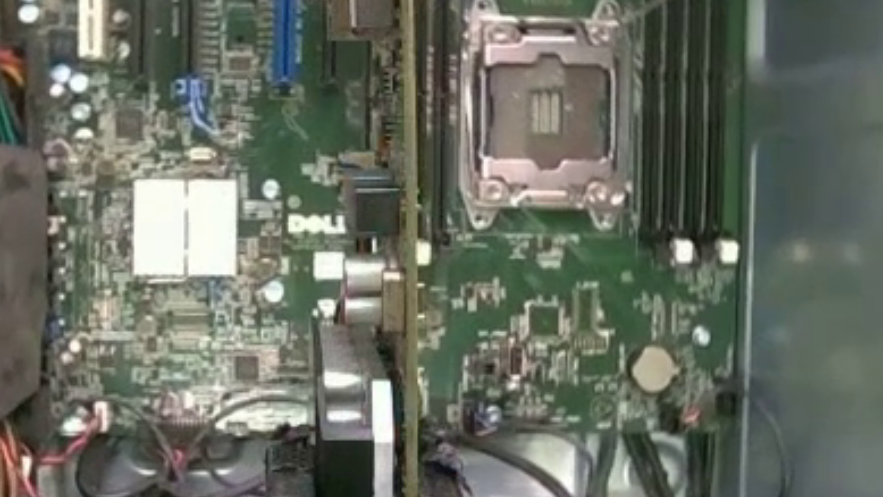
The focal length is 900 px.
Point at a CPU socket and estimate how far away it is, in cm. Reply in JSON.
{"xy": [548, 82], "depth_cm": 39.4}
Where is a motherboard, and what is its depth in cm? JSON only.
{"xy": [209, 123], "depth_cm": 38.8}
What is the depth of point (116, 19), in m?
0.377
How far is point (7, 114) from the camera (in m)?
0.350
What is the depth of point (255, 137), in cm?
39.1
